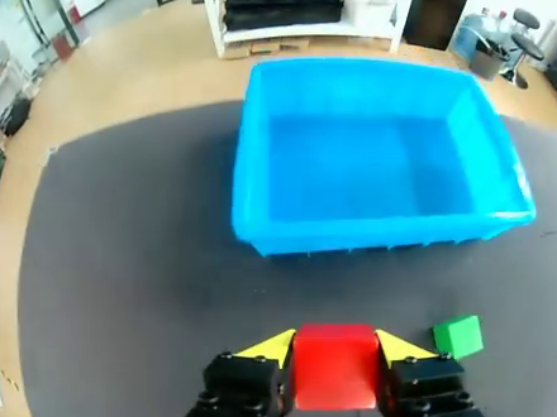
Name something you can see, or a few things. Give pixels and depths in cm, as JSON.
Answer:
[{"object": "blue plastic box", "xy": [375, 231], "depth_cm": 14.9}, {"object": "red cube", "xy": [336, 367], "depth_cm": 8.7}]

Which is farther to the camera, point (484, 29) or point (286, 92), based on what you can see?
point (484, 29)

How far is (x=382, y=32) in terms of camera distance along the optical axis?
1298mm

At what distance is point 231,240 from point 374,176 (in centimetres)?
14.4

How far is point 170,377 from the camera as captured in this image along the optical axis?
0.623 ft

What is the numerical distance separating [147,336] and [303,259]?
0.164m

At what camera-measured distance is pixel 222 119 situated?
0.977 feet

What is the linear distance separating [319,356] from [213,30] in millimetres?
1763

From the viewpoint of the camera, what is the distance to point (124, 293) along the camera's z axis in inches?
8.83

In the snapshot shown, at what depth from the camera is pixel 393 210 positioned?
222 mm

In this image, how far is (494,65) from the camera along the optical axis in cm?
115.3

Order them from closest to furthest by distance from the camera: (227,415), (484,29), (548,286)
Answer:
(227,415)
(548,286)
(484,29)

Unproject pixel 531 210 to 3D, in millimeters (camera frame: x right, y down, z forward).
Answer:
(191, -4, 136)

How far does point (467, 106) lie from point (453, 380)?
270 millimetres

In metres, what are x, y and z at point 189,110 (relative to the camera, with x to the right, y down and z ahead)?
(-0.118, -0.125, 0.313)

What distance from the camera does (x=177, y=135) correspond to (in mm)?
298

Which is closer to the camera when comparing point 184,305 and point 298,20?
point 184,305

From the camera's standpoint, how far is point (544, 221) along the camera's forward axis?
196 millimetres
